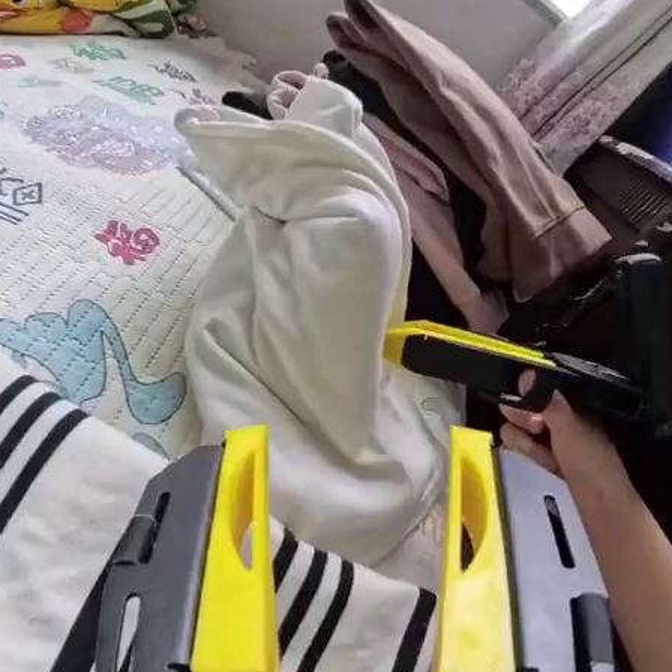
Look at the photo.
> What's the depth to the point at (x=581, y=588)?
6.1 cm
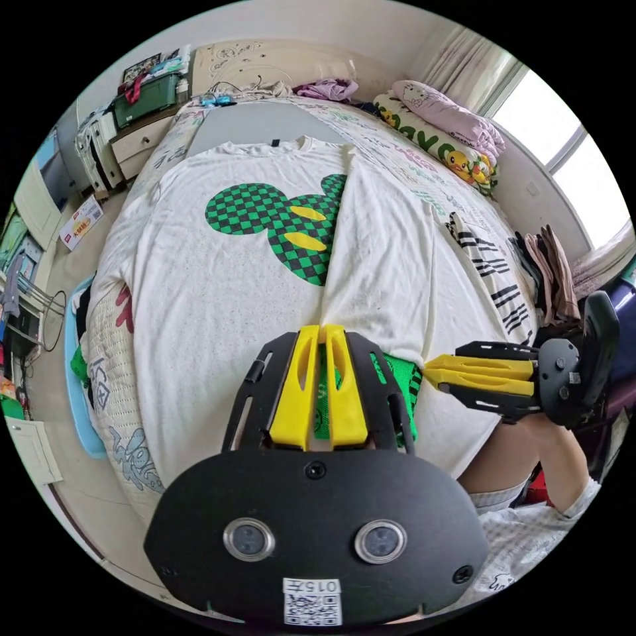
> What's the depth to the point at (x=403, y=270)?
25.0 cm
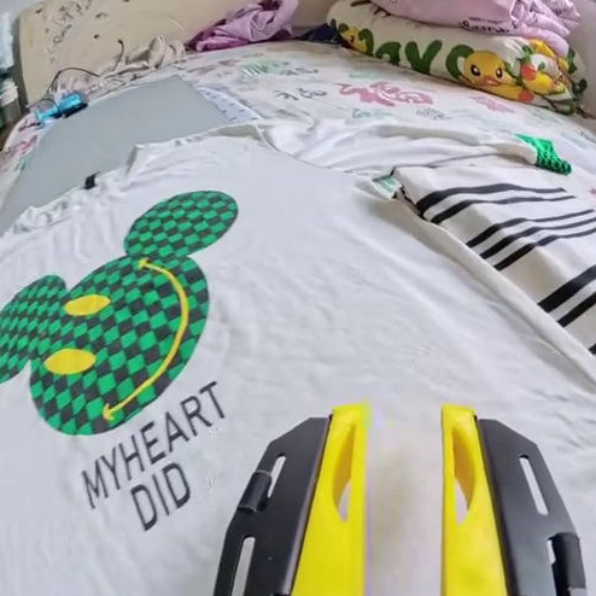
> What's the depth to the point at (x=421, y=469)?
16.8 cm
